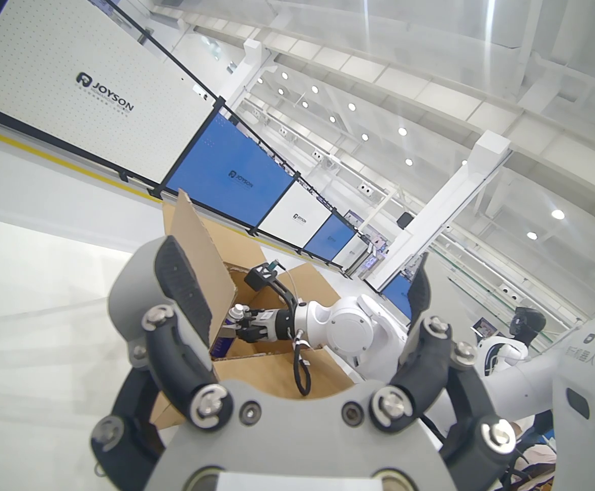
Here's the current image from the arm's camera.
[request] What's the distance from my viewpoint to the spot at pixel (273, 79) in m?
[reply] 9.05 m
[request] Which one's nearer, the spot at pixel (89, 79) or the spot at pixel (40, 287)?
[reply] the spot at pixel (40, 287)
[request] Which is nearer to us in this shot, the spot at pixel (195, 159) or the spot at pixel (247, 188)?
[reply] the spot at pixel (195, 159)
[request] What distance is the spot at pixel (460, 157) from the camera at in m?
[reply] 8.06 m
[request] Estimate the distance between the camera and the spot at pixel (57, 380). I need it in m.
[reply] 0.31 m
